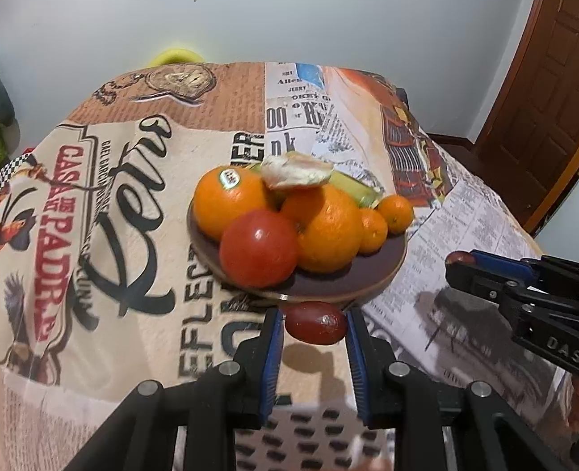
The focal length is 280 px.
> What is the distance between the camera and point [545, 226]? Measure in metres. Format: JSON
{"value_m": 0.854}
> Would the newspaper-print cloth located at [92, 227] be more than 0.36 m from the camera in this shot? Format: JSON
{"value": false}
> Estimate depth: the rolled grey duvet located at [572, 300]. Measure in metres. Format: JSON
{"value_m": null}
